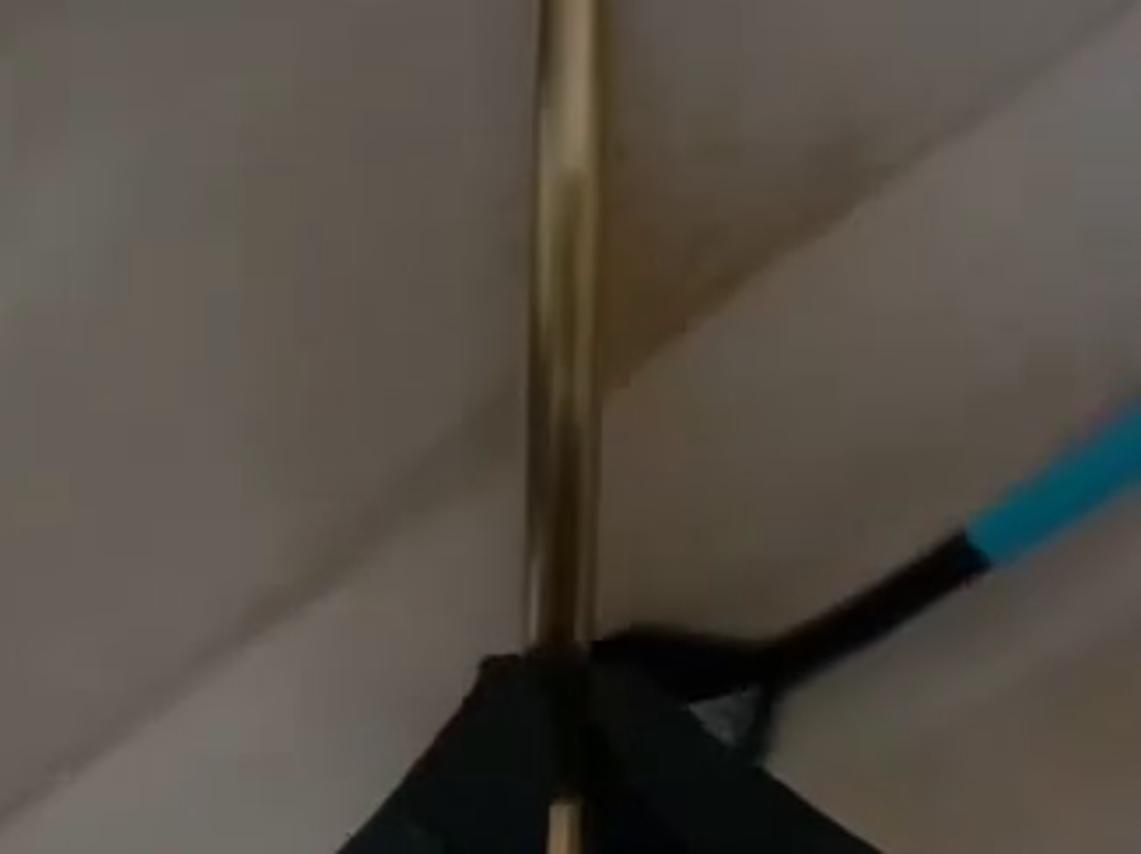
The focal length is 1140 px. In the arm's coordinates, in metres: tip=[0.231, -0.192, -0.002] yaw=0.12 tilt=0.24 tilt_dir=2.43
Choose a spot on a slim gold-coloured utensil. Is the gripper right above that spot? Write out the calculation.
Slim gold-coloured utensil: pixel (565, 271)
Where the gripper would land: (581, 689)
Gap right in the image ≈ -0.001 m
Gap up in the image ≈ 0.042 m
Image right, in the arm's axes = (cos(yaw), sin(yaw)) = (cos(0.12), sin(0.12)) = (0.993, 0.120)
Image up, in the arm's axes = (-sin(yaw), cos(yaw)) = (-0.120, 0.993)
Move = gap right × image right + gap up × image up = -0.001 × (0.993, 0.120) + 0.042 × (-0.120, 0.993) = (-0.006, 0.042) m
New position = tip + move = (0.231, -0.192) + (-0.006, 0.042) = (0.225, -0.150) m
Length of the move = √((-0.006)² + 0.042²) = 0.042 m
Lined up (within 0.02 m)? 0.042 ≥ 0.02, so no
